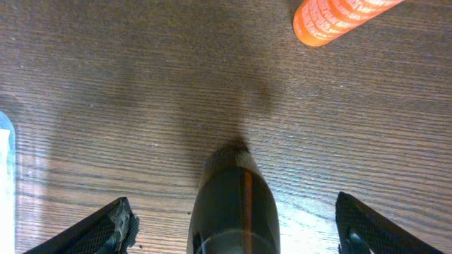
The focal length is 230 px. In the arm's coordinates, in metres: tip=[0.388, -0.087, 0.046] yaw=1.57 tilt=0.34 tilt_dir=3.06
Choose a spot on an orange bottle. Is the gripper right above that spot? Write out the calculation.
Orange bottle: at (327, 17)
Going straight down, the gripper lands at: (223, 210)
Gap right in the image: about 0.047 m
Gap up in the image: about 0.083 m
Image right, in the arm's axes = (cos(yaw), sin(yaw)) = (cos(1.57), sin(1.57)) = (0.001, 1.000)
Image up, in the arm's axes = (-sin(yaw), cos(yaw)) = (-1.000, 0.001)
Move = gap right * image right + gap up * image up = 0.047 * (0.001, 1.000) + 0.083 * (-1.000, 0.001) = (-0.083, 0.047) m
New position = tip + move = (0.388, -0.087) + (-0.083, 0.047) = (0.305, -0.040) m
Distance to move = sqrt((-0.083)^2 + 0.047^2) = 0.095 m
Lined up (within 0.02 m)? 0.095 >= 0.02, so no
